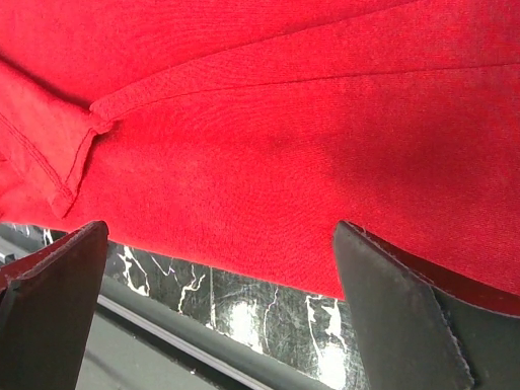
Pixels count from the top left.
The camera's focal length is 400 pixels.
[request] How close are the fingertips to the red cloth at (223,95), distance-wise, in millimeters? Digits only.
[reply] 78
